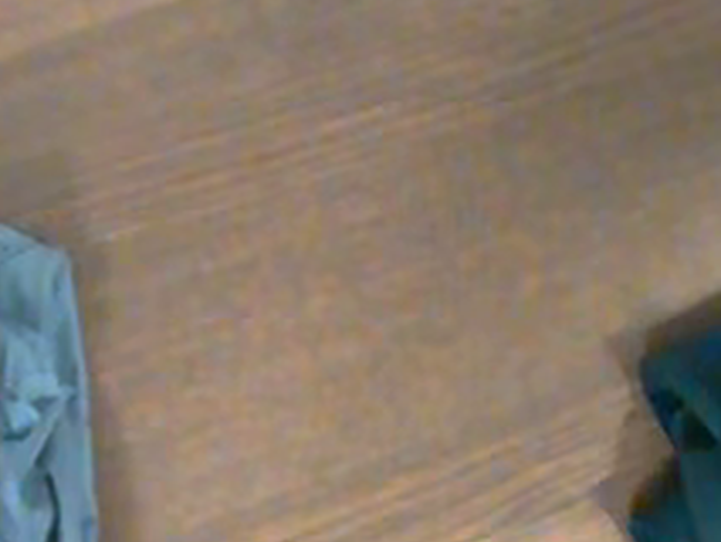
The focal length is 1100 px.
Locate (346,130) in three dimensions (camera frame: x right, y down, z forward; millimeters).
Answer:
(-6, -63, 492)

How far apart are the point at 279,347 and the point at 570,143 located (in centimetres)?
15.5

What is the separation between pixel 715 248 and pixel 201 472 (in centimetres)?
24.0

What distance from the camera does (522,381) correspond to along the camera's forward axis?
46.6cm

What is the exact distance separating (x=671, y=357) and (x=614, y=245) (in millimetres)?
54

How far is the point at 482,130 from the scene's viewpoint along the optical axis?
0.486 meters

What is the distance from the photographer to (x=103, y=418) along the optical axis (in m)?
0.482

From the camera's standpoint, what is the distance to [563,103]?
1.588ft

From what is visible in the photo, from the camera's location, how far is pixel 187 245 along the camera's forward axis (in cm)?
49.1

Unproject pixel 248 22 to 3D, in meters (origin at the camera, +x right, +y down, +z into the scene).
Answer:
(-0.051, -0.114, 0.505)

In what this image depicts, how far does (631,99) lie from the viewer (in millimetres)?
481

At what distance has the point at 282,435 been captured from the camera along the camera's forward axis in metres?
0.473

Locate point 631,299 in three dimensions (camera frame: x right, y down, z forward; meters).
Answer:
(0.116, 0.012, 0.467)

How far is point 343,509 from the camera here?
1.525ft

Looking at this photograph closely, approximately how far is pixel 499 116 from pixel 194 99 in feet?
0.451

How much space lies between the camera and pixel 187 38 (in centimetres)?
50.7

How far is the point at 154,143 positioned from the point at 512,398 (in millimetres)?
196
